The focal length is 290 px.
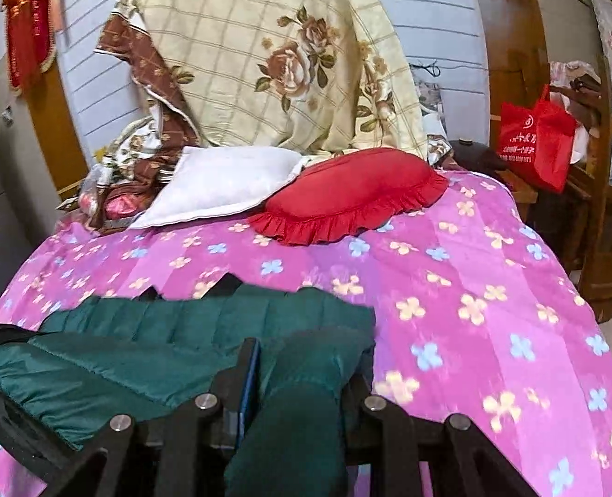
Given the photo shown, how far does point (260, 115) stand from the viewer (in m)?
0.823

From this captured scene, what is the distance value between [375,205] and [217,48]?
2.322 ft

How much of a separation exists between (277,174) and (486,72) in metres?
0.897

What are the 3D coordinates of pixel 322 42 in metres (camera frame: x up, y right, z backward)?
(0.624, 0.062, -0.688)

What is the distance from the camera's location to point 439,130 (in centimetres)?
83.7

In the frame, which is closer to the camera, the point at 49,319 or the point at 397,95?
the point at 49,319

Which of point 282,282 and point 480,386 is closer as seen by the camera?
point 480,386

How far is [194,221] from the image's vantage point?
637 mm

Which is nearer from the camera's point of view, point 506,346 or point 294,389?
point 294,389

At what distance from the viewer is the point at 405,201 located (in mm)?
531

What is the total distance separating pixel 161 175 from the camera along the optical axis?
80.3 centimetres

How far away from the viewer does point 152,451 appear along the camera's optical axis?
0.055 meters

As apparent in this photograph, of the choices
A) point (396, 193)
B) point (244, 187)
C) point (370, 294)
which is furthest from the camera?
point (244, 187)

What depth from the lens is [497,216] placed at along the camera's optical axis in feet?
1.468

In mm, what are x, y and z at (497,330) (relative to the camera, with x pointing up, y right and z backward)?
(-91, 232, -272)

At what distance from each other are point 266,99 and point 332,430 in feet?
2.921

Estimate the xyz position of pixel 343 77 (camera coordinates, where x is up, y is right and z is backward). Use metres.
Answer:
(0.512, 0.120, -0.731)

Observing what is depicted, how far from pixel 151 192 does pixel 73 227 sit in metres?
0.330

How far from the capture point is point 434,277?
0.356 metres

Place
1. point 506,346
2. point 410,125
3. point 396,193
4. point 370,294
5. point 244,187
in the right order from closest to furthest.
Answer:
point 506,346
point 370,294
point 396,193
point 244,187
point 410,125

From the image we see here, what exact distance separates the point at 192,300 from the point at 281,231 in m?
0.237

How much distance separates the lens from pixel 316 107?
79.3 cm

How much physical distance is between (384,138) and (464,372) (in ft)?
2.062
